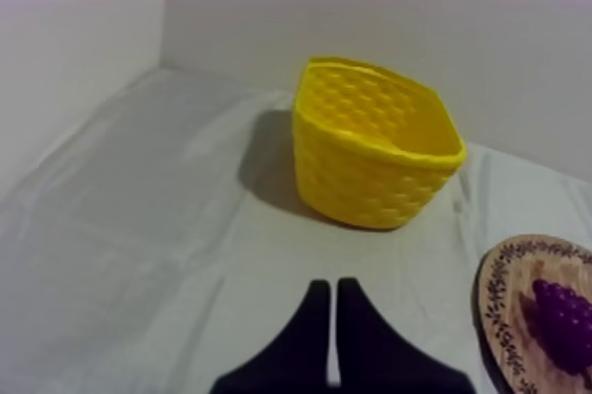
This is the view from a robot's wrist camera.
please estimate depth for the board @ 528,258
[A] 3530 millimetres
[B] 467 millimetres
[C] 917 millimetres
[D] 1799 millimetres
B
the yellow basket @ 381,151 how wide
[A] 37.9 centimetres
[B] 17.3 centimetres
B
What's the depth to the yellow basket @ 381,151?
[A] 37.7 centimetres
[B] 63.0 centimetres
A
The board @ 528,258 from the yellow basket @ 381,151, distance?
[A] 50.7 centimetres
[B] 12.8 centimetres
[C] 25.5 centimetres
C
